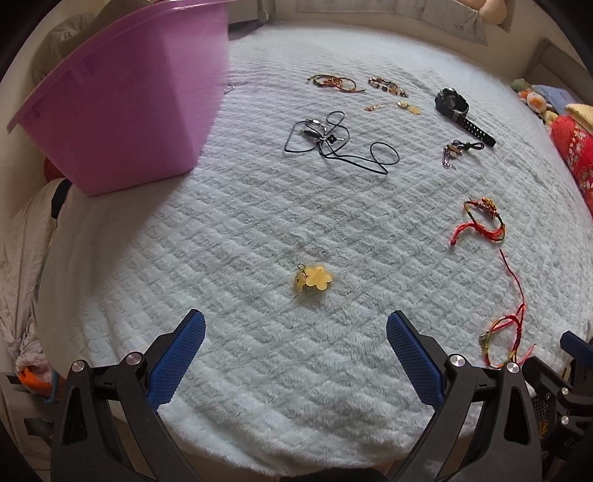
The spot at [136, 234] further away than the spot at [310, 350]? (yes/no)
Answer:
Yes
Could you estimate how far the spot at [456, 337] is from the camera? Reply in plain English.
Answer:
14.0 cm or so.
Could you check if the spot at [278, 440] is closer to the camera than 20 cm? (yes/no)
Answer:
Yes
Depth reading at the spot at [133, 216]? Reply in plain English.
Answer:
I'd say 19.9 cm.
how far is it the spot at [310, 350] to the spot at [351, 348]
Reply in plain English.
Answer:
They're about 2.9 cm apart.
